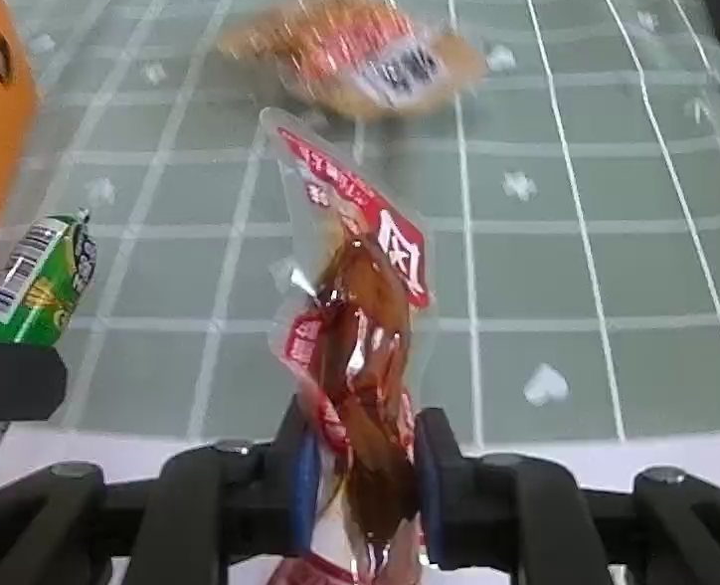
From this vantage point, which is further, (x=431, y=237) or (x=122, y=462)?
(x=431, y=237)

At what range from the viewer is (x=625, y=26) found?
0.38 m

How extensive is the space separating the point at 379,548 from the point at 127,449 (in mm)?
142

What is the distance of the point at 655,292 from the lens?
0.878 feet

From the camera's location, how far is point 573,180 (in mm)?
309

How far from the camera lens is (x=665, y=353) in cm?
25.0

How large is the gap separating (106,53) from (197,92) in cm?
8.5

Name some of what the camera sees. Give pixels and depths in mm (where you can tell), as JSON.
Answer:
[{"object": "sausage", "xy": [34, 287]}, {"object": "green checked tablecloth", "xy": [631, 211], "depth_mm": 296}, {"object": "blurred orange snack bag", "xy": [371, 52], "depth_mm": 321}]

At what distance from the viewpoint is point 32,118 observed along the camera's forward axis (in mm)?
371

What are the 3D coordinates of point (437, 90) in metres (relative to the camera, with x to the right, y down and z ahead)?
(0.034, -0.089, 0.320)

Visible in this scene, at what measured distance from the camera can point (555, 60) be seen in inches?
14.49

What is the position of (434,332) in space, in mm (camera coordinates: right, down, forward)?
(26, 14, 265)

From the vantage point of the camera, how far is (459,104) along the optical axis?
34.8 centimetres

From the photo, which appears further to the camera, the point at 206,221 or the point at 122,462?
the point at 206,221

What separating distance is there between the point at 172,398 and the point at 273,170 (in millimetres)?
120

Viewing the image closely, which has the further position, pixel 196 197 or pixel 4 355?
pixel 196 197

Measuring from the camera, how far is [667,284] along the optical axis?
0.27 m

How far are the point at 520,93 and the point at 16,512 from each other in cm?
32.3
